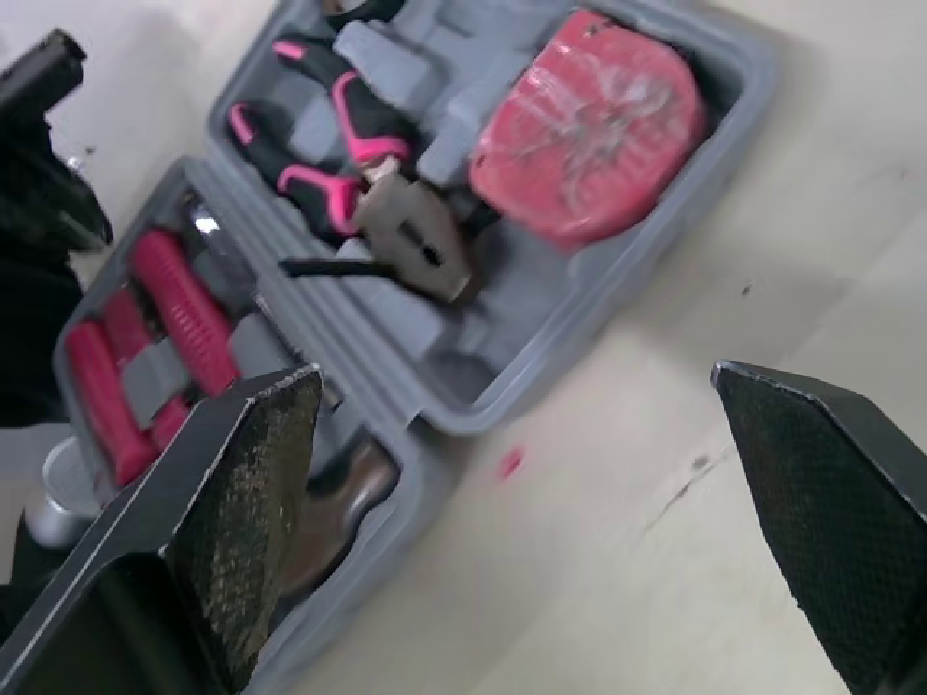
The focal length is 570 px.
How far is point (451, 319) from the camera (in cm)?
16.3
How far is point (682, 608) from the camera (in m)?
0.129
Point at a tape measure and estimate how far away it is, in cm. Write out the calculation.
Position in the image: (581, 122)
Endpoints: (526, 224), (660, 42)
Span in pixels = √((660 − 526)² + (224 − 42)²) = 226 px
Real span ≈ 5.4 cm
Distance from the camera = focal length × real span / span in pixels = 570 × 5.4 / 226 = 13.6 cm
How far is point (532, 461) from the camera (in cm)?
15.5
